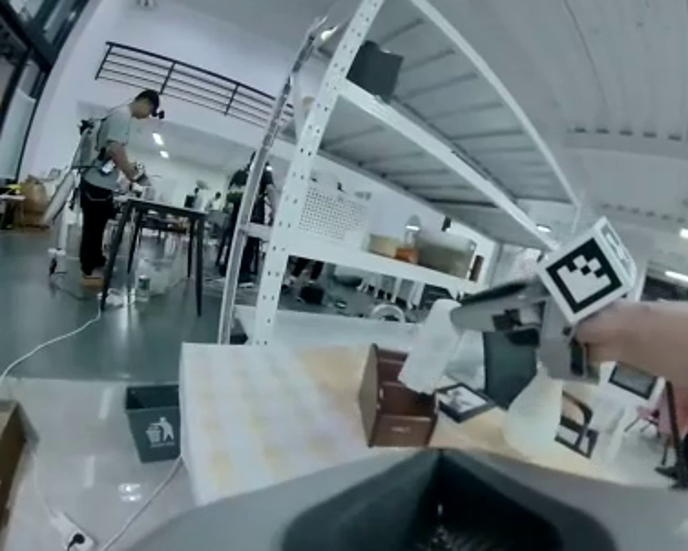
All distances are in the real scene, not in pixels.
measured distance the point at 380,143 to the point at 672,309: 102.3cm.
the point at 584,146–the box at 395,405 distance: 310.1cm.
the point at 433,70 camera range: 100.4cm.
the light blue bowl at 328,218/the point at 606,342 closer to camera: Light blue bowl not visible.
